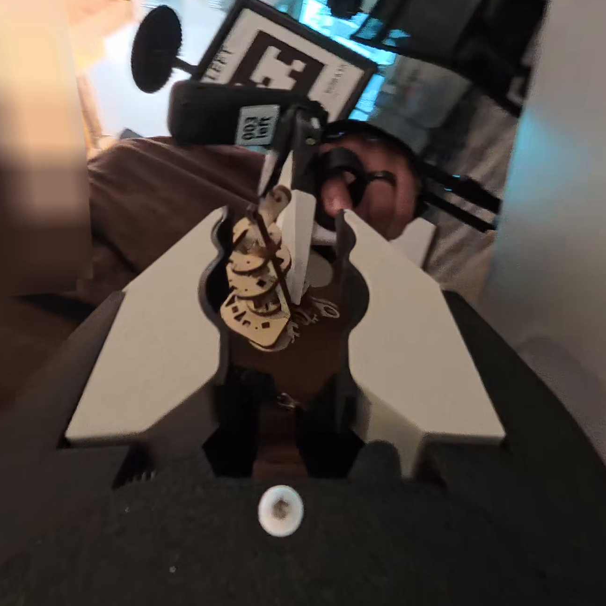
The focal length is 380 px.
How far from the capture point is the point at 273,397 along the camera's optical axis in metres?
0.390

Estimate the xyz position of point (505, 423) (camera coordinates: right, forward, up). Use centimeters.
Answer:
(3.4, 6.9, -1.9)

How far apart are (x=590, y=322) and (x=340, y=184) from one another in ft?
0.460

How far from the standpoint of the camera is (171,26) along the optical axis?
1577mm

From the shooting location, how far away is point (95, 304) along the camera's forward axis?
0.351 metres

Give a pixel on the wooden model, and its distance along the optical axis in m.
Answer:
[259, 293], 0.183 m

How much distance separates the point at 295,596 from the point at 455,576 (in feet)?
0.061

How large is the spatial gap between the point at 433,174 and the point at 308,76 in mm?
305

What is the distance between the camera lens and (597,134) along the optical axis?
0.239 meters

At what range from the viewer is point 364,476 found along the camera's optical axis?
61 millimetres

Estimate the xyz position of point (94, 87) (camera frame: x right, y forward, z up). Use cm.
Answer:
(-185.2, 302.0, 192.2)

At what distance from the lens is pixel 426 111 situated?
4.023 m

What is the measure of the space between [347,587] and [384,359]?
0.039 metres

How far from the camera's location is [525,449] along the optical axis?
0.216ft

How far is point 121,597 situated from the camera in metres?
0.047
